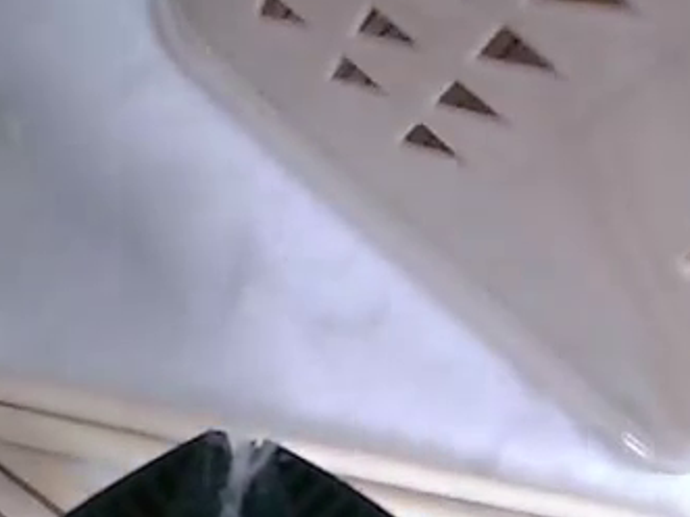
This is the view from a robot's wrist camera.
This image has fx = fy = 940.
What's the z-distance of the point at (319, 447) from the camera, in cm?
About 17.3 centimetres
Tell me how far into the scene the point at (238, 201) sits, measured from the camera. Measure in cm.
About 17.9 centimetres
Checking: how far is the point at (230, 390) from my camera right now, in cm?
About 17.0 centimetres
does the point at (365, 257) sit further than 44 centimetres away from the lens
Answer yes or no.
No
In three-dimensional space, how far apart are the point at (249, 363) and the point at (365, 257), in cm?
About 3.1 centimetres
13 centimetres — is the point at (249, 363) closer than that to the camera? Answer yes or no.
No
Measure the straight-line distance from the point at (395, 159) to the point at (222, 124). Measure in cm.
About 3.6 centimetres
